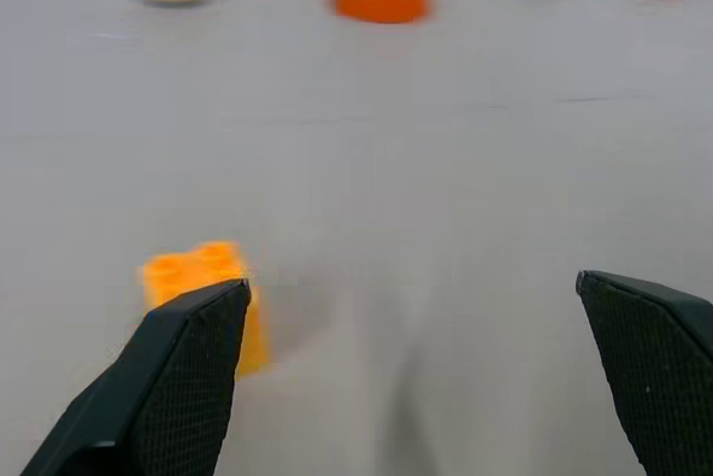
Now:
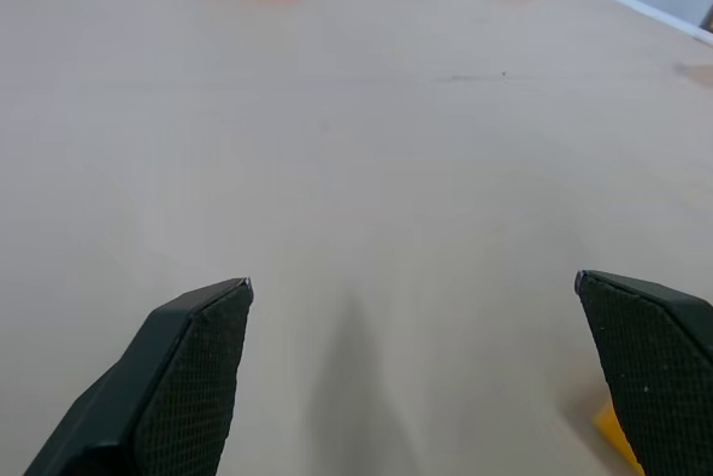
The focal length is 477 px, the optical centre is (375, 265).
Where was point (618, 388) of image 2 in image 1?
on the gripper
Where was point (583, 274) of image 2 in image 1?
on the gripper
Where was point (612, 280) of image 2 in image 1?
on the gripper
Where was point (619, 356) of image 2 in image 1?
on the gripper
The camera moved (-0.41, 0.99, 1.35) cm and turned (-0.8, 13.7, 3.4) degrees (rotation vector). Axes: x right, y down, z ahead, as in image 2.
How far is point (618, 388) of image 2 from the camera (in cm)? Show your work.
Same point in image 1: it moves with the camera, so can't triangulate
Depth ≈ 8.5 cm
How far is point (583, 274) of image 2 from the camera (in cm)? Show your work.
Same point in image 1: it moves with the camera, so can't triangulate
Depth ≈ 9.9 cm
